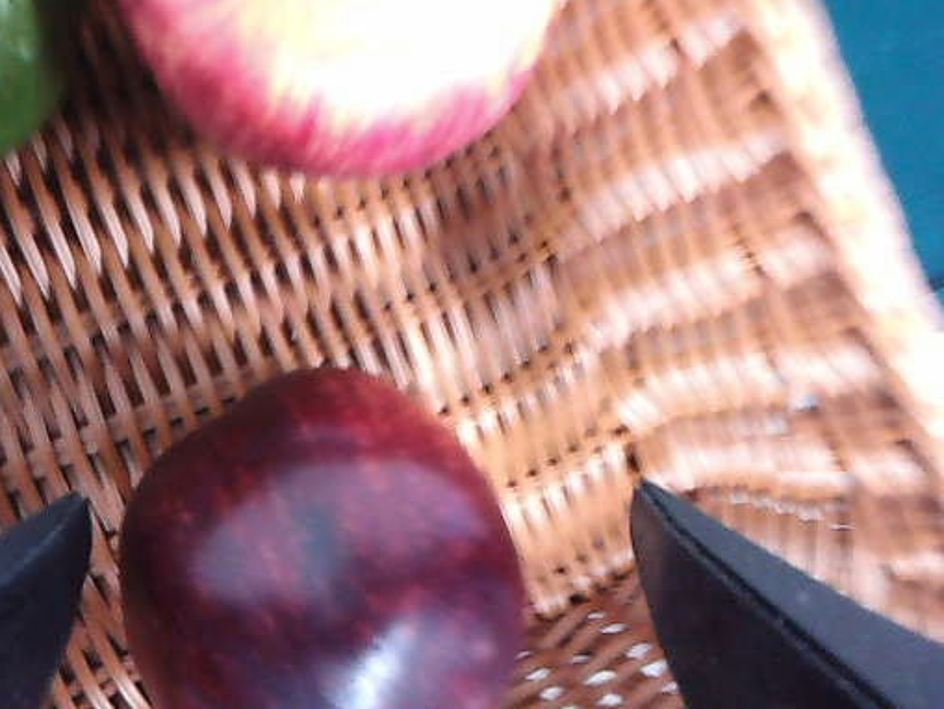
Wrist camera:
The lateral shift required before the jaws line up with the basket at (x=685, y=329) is 6.1 centimeters right.
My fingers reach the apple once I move 0.4 centimeters left, 7.0 centimeters up and 1.1 centimeters forward.
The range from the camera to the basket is 16.2 centimeters.
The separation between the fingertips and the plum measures 1.6 centimeters.
